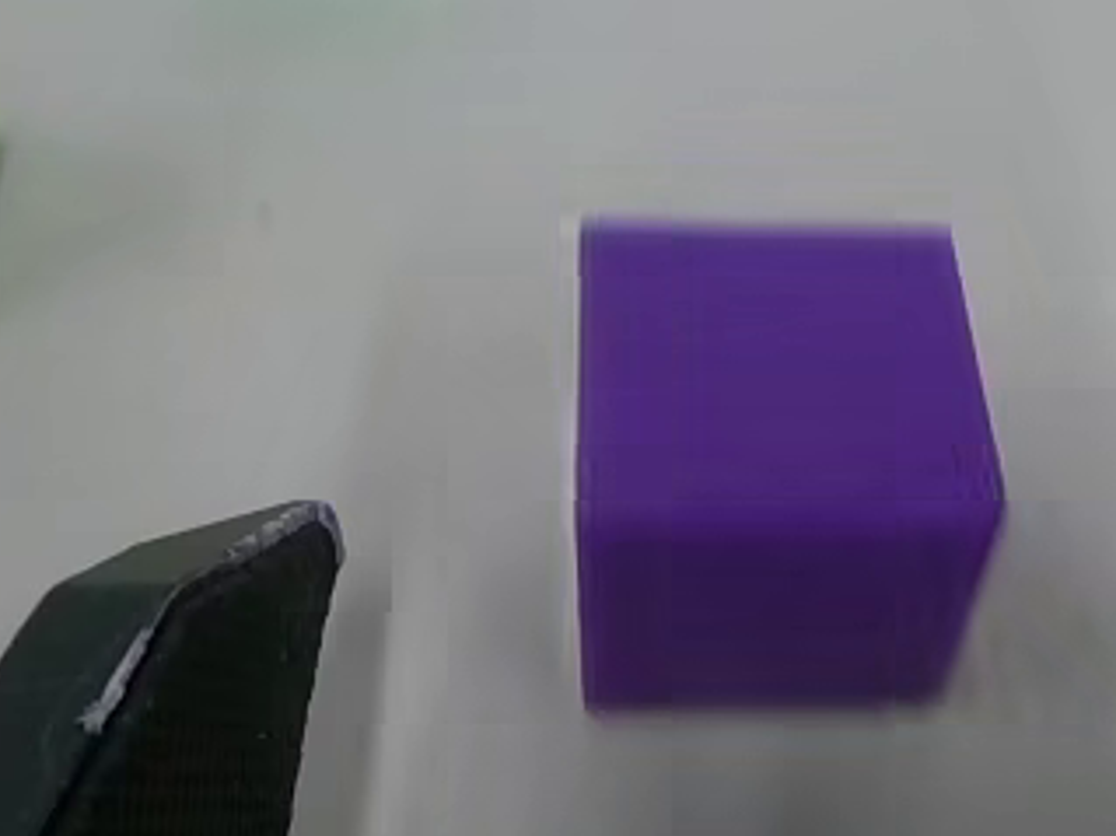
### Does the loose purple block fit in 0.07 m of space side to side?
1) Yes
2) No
1)

